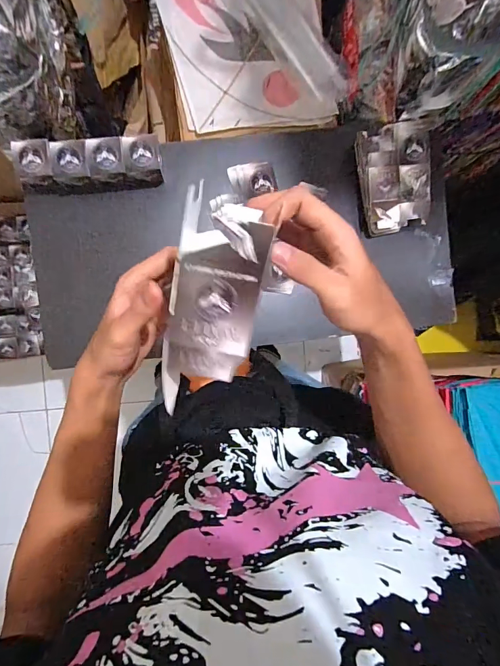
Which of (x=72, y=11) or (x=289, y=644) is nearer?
(x=289, y=644)

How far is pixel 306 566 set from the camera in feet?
0.71

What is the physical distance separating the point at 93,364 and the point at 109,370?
0.02 meters

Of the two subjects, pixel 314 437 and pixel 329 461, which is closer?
pixel 329 461

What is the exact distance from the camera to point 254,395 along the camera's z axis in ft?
1.60

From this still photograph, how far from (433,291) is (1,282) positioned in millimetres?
1100

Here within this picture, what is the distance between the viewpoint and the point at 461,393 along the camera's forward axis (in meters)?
0.74

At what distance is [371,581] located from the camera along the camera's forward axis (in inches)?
8.06

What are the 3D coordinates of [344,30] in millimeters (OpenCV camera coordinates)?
(205, -669, 857)

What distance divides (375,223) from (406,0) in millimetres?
368

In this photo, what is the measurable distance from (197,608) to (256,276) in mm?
192

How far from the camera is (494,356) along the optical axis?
1489mm

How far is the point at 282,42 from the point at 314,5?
4.68 inches

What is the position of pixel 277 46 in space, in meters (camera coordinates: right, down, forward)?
(0.056, -0.622, 0.830)

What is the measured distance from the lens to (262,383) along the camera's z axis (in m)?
0.51

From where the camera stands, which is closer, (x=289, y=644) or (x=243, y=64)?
(x=289, y=644)

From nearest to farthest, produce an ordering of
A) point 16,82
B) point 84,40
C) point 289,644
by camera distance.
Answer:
point 289,644
point 16,82
point 84,40

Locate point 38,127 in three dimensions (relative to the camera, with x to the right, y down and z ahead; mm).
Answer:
(-371, -358, 637)

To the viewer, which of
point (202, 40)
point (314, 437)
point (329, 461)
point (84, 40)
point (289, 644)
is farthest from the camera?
point (84, 40)

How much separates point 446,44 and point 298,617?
77.8 centimetres

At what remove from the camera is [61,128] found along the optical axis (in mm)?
679

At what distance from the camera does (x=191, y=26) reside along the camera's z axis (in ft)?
2.66

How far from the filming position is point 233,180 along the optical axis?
71.3 cm
